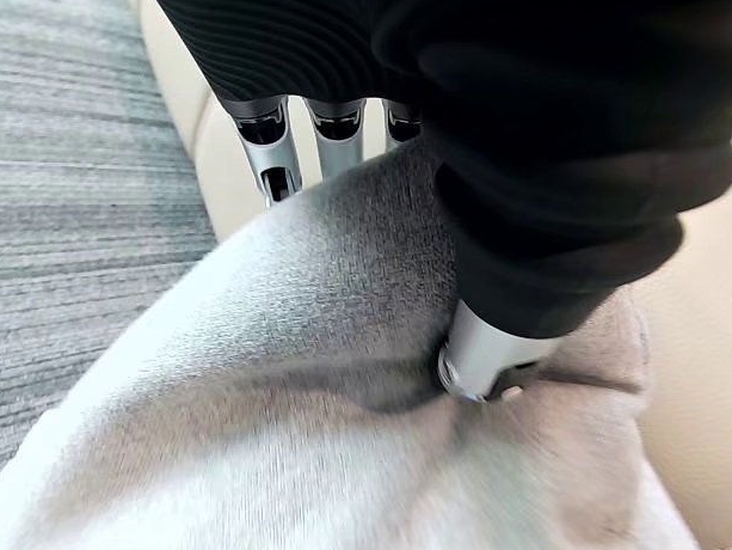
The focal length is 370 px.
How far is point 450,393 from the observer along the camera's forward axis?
0.328 ft

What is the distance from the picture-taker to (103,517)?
8.3cm

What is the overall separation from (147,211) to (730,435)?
1.556 feet

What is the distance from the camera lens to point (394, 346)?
0.298ft

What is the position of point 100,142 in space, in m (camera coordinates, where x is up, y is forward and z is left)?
(0.144, 0.422, 0.289)

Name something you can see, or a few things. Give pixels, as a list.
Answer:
- cloth (282, 440)

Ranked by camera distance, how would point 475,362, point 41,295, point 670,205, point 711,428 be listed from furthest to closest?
1. point 41,295
2. point 711,428
3. point 475,362
4. point 670,205

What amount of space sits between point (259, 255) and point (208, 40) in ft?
0.135

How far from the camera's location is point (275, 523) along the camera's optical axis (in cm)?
8.3

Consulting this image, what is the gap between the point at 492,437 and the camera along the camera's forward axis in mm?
98

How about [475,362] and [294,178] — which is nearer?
[475,362]

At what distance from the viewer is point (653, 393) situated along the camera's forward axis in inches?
4.56

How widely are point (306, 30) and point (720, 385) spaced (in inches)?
5.89

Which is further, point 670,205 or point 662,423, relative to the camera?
point 662,423

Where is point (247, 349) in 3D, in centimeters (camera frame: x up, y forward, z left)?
(-1.6, 8.0, 2.5)

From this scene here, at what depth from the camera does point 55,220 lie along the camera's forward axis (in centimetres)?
35.8

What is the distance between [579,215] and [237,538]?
0.093 m

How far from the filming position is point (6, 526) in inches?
3.07
